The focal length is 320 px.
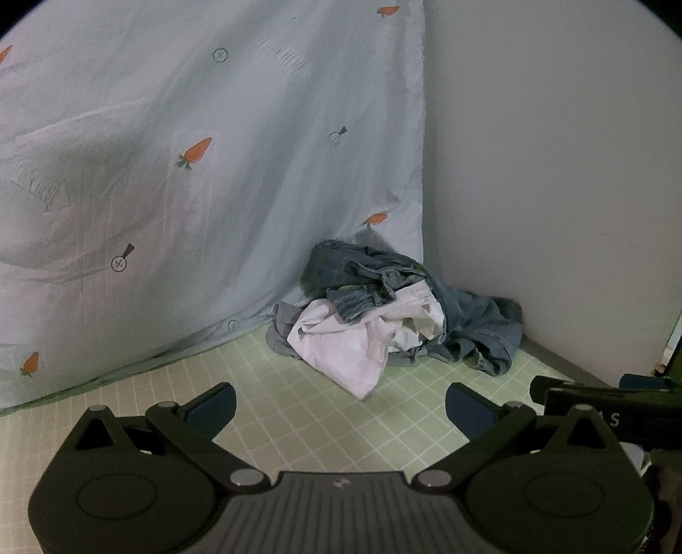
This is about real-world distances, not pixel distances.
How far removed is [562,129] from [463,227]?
0.378 metres

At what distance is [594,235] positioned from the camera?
1.642 ft

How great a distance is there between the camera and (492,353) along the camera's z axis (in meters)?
0.597

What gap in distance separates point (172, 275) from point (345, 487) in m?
0.537

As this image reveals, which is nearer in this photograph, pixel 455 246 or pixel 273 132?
pixel 273 132

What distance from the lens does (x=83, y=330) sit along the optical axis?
432mm

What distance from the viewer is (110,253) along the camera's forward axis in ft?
1.371

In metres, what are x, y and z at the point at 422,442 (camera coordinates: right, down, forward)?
(0.106, 0.179, 0.403)

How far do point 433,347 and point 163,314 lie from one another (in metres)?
0.533

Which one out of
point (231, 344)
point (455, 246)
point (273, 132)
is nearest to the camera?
point (273, 132)

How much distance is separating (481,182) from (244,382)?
0.697 metres

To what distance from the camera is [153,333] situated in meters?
0.517

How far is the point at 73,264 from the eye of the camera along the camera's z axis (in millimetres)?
384

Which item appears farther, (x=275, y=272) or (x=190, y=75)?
(x=275, y=272)

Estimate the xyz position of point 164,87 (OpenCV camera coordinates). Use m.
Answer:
(-0.289, -0.359, 0.355)

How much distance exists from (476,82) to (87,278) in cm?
94.4

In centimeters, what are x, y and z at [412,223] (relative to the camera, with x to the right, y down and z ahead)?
(17.9, -23.2, 81.0)

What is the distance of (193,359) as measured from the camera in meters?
0.551

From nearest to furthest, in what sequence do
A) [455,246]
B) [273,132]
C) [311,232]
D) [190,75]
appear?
1. [190,75]
2. [273,132]
3. [311,232]
4. [455,246]

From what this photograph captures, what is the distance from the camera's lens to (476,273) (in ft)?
2.586

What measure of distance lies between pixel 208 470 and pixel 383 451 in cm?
37.3

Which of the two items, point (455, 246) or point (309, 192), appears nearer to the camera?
point (309, 192)

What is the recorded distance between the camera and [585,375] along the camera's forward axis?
1.762 feet
